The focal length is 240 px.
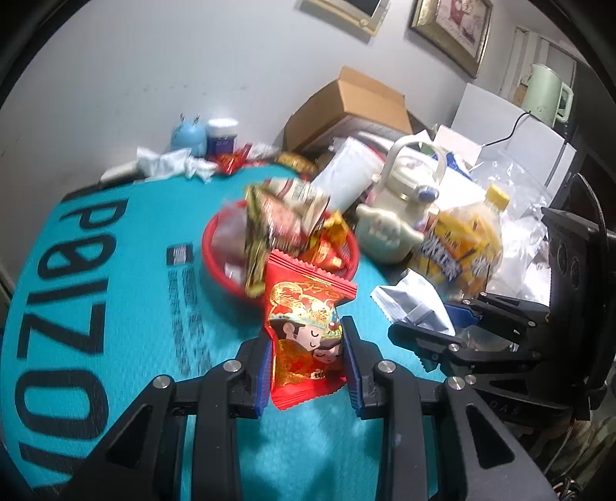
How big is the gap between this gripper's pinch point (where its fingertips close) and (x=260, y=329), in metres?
0.129

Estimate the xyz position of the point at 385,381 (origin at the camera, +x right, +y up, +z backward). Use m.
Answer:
(0.027, -0.042, -0.071)

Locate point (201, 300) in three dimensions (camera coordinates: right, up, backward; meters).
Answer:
(-0.121, -0.045, -0.250)

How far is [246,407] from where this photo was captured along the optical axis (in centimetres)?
6.5

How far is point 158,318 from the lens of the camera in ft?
0.717

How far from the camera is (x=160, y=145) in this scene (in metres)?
0.432

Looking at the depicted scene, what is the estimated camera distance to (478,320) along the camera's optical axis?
0.147m

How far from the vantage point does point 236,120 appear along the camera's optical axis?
49.0 cm

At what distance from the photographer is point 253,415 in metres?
0.066

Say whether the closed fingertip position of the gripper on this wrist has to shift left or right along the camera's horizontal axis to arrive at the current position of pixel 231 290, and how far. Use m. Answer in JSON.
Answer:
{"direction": "left", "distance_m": 0.068}

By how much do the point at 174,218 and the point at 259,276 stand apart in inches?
9.48

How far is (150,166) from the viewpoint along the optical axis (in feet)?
1.266

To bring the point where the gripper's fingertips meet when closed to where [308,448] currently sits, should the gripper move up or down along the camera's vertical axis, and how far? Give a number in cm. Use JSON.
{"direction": "down", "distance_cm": 13.3}

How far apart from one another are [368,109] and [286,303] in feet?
1.547

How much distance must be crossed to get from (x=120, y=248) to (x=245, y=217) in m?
0.208

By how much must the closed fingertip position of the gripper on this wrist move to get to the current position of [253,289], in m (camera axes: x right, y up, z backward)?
(-0.043, 0.012, -0.056)

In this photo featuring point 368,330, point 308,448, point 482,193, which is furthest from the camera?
point 482,193

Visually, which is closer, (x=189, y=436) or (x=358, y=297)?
(x=189, y=436)

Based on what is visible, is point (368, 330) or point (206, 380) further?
point (368, 330)

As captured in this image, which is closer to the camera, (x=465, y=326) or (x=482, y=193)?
(x=465, y=326)

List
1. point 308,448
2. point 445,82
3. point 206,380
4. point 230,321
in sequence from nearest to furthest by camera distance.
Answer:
point 206,380, point 308,448, point 230,321, point 445,82

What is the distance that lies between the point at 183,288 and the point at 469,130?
1025mm

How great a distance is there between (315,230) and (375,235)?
0.091 metres

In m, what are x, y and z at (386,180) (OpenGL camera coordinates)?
(0.107, 0.109, -0.294)

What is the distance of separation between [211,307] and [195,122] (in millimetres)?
398

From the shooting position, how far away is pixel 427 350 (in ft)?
0.412

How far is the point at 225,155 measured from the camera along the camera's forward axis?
46.3 cm
